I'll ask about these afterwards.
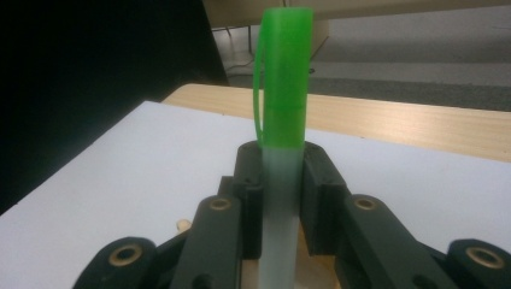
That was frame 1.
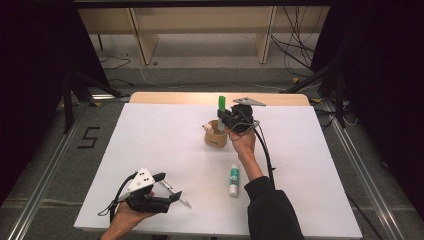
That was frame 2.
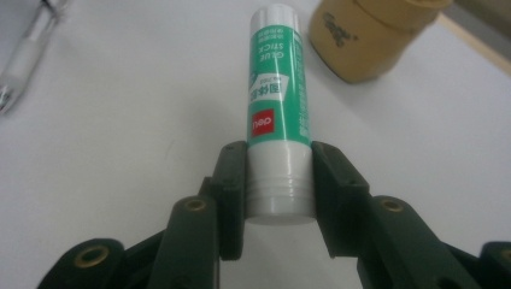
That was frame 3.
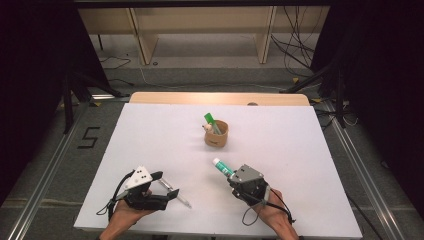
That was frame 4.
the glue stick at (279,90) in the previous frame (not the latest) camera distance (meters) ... 0.088
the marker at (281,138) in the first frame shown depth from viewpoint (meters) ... 0.080
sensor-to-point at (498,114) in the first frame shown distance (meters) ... 0.286
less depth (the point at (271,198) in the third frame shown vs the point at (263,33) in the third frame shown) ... point at (271,198) in the third frame shown
